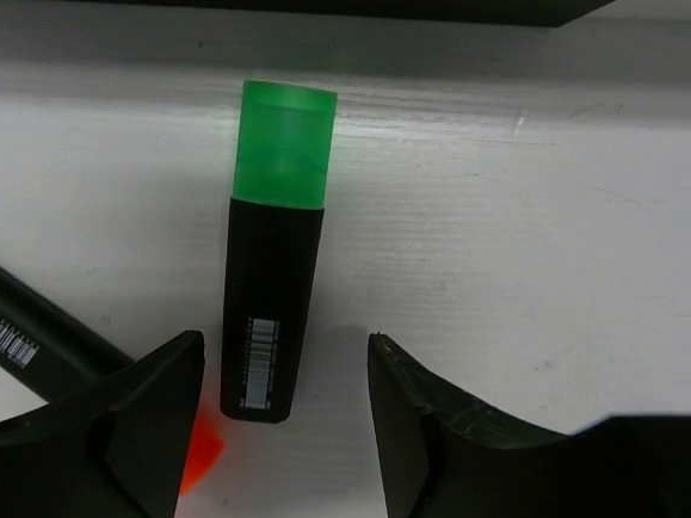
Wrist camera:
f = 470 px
Estimate the straight-line distance from the gripper tips to the marker at x=287, y=119. Report lengths in millimetres. Just the number.
67

